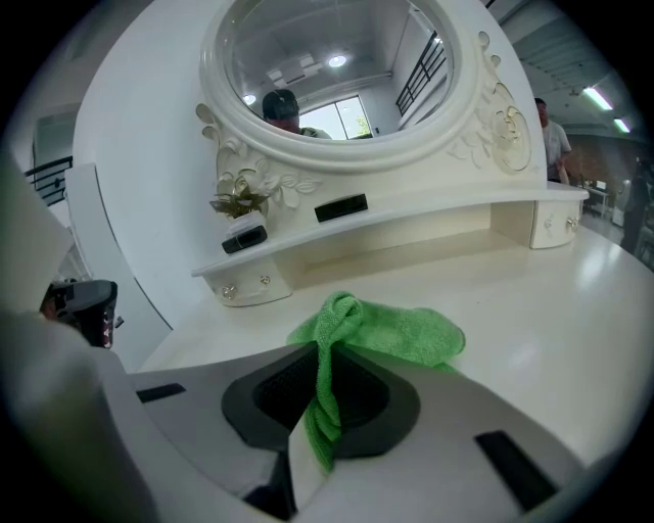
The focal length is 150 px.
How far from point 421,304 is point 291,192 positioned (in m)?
0.264

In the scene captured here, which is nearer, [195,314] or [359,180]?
[359,180]

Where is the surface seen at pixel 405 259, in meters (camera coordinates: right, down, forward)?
(0.117, -0.007, 0.222)

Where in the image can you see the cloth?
(399,332)

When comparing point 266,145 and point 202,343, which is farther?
point 266,145

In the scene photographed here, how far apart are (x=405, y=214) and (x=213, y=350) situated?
29.4 centimetres

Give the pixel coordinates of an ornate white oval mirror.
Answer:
(337, 73)

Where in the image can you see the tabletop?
(572, 307)

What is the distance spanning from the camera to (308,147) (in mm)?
207

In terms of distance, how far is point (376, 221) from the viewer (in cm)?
15.3

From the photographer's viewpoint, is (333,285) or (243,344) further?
(333,285)

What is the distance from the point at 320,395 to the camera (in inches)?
3.66

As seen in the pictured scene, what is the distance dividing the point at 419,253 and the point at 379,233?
0.253ft

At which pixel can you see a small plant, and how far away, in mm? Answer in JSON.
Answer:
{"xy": [240, 195], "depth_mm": 211}

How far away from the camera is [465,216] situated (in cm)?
21.7

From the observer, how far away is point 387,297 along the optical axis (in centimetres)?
16.9

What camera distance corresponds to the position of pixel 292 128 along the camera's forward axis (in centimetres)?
20.5

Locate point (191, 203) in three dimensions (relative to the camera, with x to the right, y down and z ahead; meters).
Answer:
(-0.386, -0.171, 0.333)

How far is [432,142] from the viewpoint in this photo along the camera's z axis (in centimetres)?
17.5

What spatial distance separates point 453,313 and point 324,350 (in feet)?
0.409

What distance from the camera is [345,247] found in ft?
0.946
